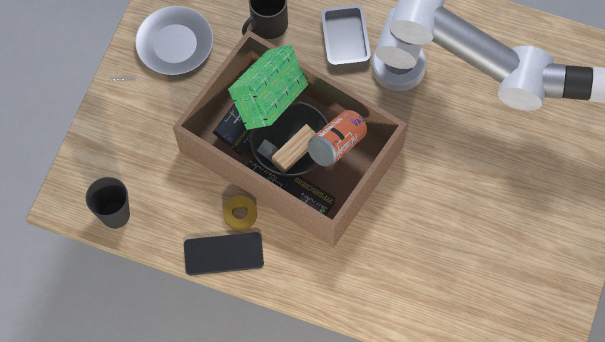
What's the distance to the tray seen at (345,38) from the camera position? Answer: 2.56 m
How far is the spot at pixel (55,78) away from the block seen at (267,149)? Answer: 1.09 m
I'm wondering how far the spot at pixel (255,79) is from the tray seen at (345,38). Answer: 0.35 m
What is the true 3D distance from the spot at pixel (243,145) to the spot at pixel (65,241)? Answer: 0.84 m
how far away is the block seen at (267,149) from the camera in this shot Answer: 2.37 m
Need depth of the spot at pixel (128,219) from the camera. Answer: 2.41 m
Is the spot at pixel (55,78) less than 5 m away from where the picture was taken? Answer: yes
